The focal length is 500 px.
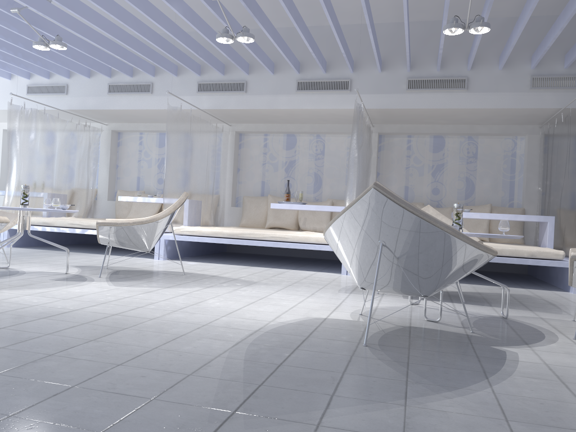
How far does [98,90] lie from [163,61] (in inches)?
52.9

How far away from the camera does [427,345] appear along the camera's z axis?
2361 mm

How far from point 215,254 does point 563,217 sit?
439 cm

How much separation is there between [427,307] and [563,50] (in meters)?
4.04

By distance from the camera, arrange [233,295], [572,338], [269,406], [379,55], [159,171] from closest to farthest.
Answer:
1. [269,406]
2. [572,338]
3. [233,295]
4. [379,55]
5. [159,171]

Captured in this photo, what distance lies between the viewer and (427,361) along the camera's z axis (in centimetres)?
207

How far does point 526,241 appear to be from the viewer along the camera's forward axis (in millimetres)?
6698

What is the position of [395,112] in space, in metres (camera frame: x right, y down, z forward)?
(1.39, -1.33, 6.41)

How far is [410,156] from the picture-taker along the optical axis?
7.29 meters

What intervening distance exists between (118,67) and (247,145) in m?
2.21

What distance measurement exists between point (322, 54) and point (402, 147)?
1.99 metres

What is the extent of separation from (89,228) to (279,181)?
9.63ft

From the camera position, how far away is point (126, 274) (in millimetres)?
4341

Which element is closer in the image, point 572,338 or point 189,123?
point 572,338

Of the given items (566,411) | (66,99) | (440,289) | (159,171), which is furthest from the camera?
(159,171)

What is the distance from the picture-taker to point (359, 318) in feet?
9.59

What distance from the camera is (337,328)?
2629mm

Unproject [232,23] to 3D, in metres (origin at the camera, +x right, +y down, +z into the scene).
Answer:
(-0.57, -1.97, 5.09)

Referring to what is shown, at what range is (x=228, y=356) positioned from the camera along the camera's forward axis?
1991 mm

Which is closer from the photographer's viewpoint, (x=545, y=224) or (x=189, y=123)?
(x=545, y=224)

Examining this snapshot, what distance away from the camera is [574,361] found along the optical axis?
2.20 m

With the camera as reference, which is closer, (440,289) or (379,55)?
(440,289)

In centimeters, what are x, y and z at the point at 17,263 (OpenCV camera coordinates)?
(-257, 45, 472)
